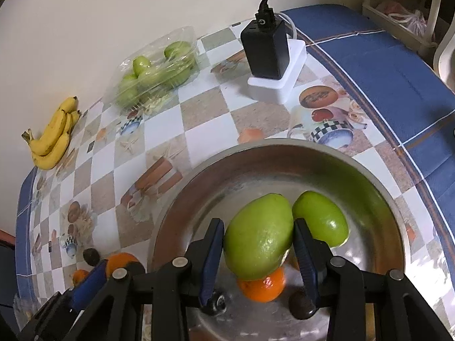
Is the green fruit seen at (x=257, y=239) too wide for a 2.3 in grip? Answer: no
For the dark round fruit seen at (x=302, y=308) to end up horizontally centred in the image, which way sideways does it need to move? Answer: left
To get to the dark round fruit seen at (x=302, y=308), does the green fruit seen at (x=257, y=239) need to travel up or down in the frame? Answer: down
